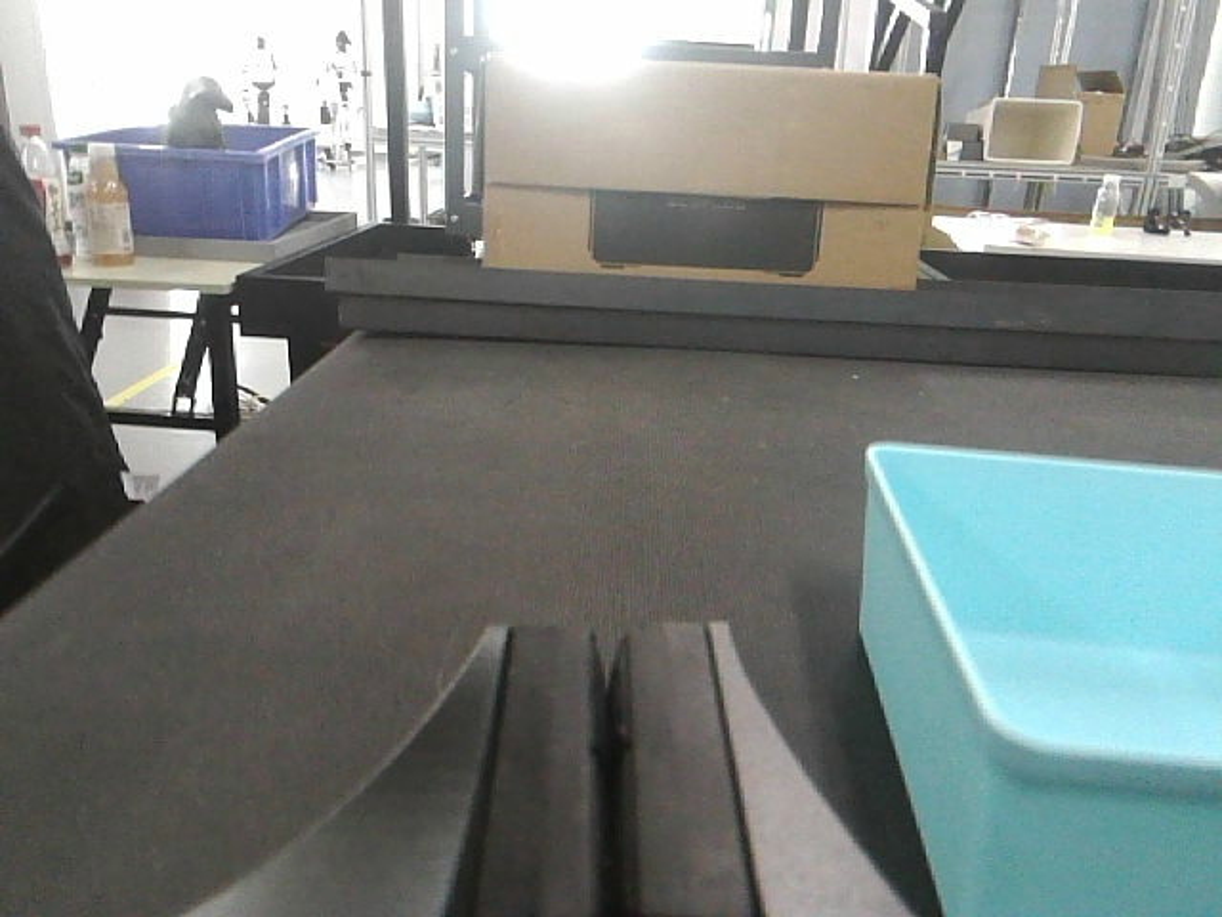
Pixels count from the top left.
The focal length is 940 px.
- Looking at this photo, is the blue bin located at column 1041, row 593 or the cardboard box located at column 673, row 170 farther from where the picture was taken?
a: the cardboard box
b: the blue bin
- a
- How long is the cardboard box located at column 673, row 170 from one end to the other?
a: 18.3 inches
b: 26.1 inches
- a
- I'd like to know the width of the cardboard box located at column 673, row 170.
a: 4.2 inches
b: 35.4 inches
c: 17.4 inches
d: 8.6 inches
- d
